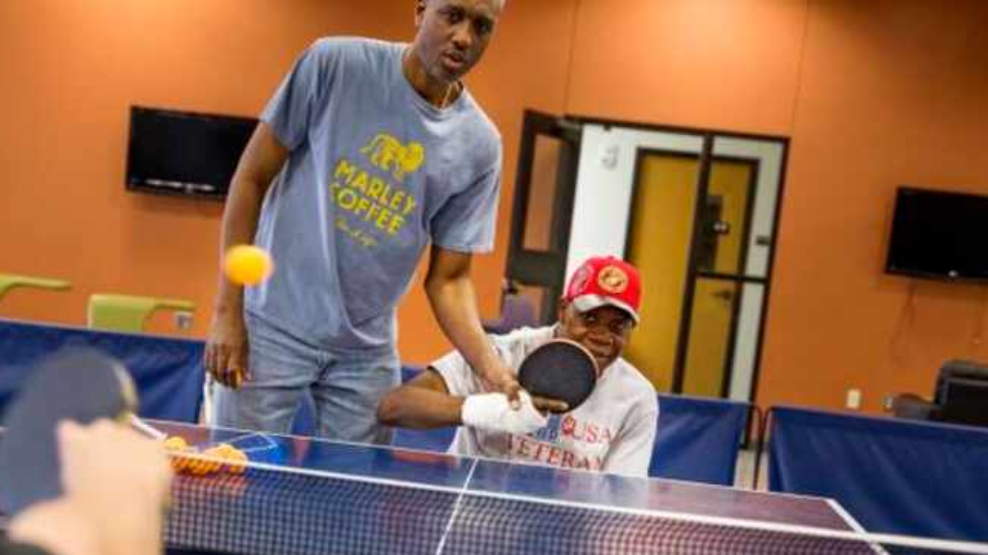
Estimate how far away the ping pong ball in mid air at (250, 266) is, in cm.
297.1
